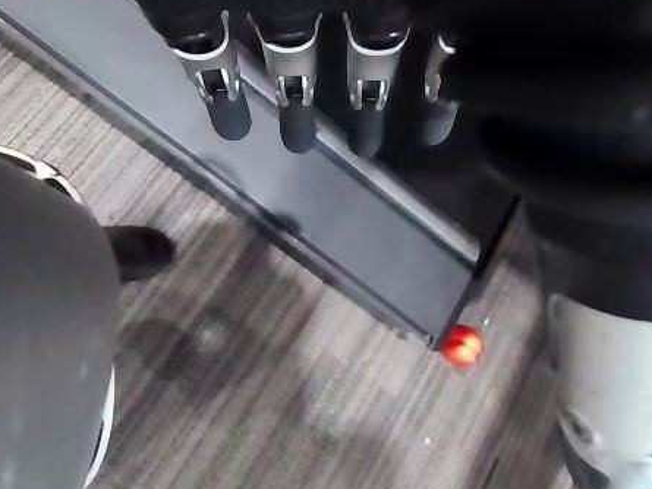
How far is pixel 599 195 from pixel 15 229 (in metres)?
0.156

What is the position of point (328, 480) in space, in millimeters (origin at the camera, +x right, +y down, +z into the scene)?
(5, 329, 618)

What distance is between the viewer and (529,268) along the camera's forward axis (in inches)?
29.43

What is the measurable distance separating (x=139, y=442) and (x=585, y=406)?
0.582 m

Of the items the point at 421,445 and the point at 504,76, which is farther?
the point at 421,445

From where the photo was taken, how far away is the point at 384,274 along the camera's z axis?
20.31 inches

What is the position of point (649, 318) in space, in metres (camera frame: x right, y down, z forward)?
(0.053, 0.012, 0.071)

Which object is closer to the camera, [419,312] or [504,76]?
[504,76]

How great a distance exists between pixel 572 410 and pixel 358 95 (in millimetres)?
116

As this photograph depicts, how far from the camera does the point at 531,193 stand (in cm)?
6.9

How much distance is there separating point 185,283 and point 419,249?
0.992 feet

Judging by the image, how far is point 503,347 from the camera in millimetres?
719

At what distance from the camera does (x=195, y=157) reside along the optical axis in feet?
1.524

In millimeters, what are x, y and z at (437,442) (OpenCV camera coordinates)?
(171, 303, 671)

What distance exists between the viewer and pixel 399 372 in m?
0.663

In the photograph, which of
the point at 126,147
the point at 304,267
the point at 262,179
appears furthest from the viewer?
the point at 304,267

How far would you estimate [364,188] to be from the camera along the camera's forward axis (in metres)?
0.515

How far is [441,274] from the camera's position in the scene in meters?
0.537

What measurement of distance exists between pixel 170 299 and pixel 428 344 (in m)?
0.329

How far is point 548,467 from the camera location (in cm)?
72.3

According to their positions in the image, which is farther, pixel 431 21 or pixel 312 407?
pixel 312 407

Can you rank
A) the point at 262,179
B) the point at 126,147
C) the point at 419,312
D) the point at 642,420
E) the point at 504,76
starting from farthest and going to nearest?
1. the point at 126,147
2. the point at 419,312
3. the point at 262,179
4. the point at 642,420
5. the point at 504,76

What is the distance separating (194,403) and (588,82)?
0.603 m
